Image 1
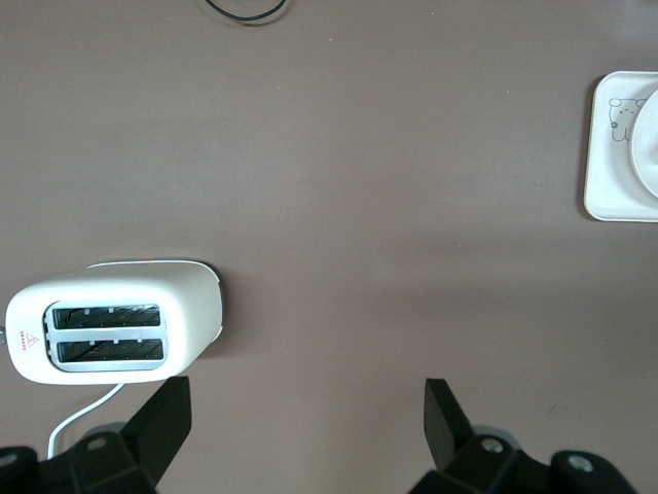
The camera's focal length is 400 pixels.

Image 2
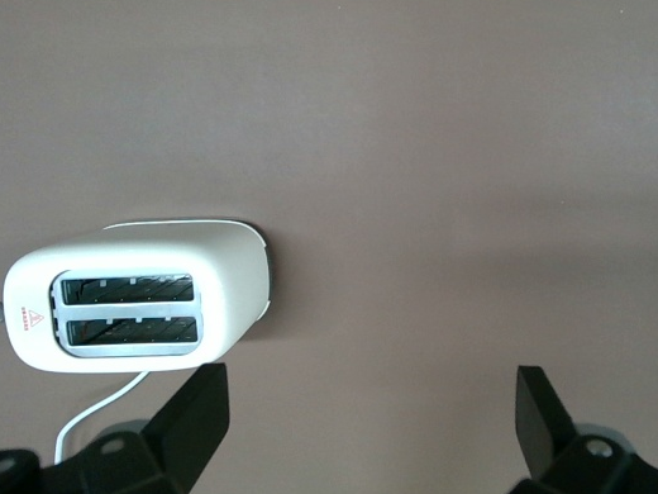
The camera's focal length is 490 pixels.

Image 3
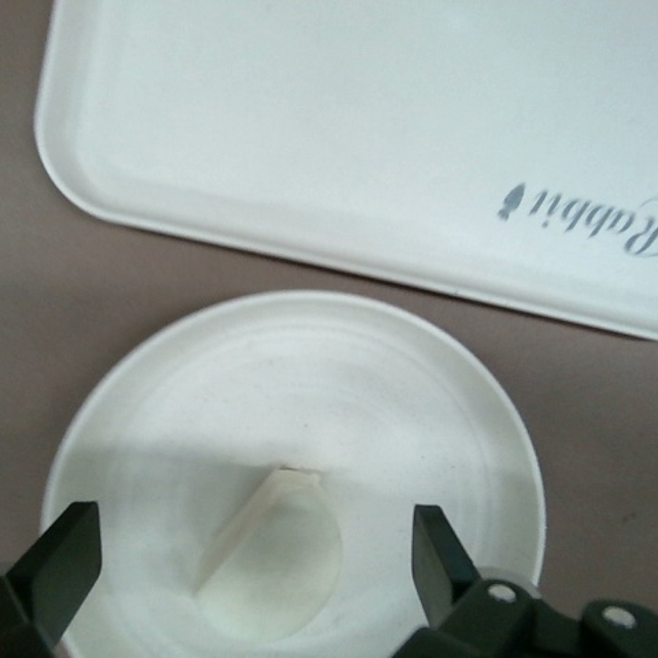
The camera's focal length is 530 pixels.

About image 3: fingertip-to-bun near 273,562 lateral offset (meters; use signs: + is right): 0.004
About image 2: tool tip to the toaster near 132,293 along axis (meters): 0.331
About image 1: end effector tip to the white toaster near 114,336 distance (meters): 0.410
